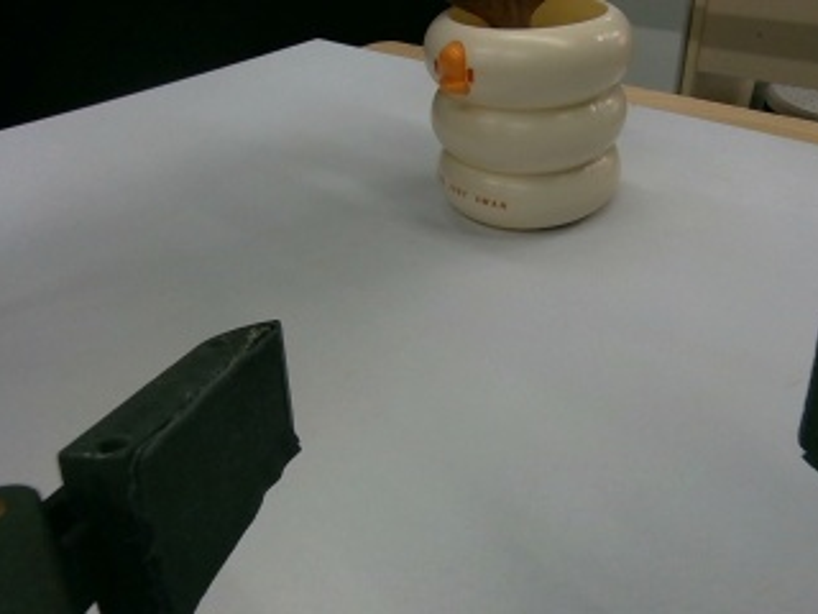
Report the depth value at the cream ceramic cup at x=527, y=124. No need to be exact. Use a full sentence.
The range from the camera to the cream ceramic cup at x=527, y=124 is 26 cm.
